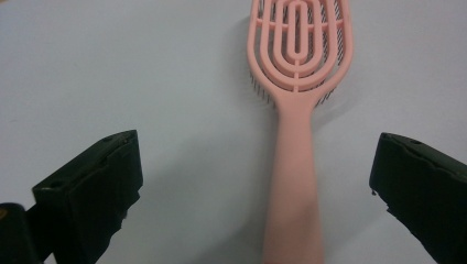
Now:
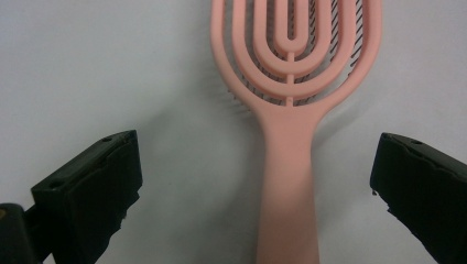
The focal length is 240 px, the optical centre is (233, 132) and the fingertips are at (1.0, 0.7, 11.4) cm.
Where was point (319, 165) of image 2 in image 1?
[320, 153]
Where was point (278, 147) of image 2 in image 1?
[287, 116]
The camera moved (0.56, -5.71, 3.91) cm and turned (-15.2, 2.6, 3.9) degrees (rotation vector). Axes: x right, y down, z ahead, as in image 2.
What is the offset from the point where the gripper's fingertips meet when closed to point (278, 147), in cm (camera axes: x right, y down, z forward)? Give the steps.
In image 1: (287, 116)
Lens distortion: small
With the camera's turn undone = (287, 116) rotated by (15.2, -2.6, -3.9) degrees = (275, 46)
Parallax in y = 46 - 147 = -101 px
Pixels from centre = 46 - 132 = -86 px
Depth = (focal length * move down - pixels from centre * move ahead) / parallax = (240 * (-5.71) - (-86) * 3.91) / (-101) = (-1370.4 - (-336.26)) / (-101) = -1034.14 / (-101) = 10.2 cm
Right of the camera = (x - centre x) * depth / focal length = (278 - 233) * 10.2 / 240 = 1.9 cm
Down from the camera = (y - centre y) * depth / focal length = (147 - 132) * 10.2 / 240 = 0.6 cm
From the fingertips = (right, down, depth) - fingertips = (1.9, 0.6, 10.2) - (1.0, 0.7, 11.4) = (0.9, -0.1, -1.2) cm
If I closed now, would that point be between the fingertips? yes
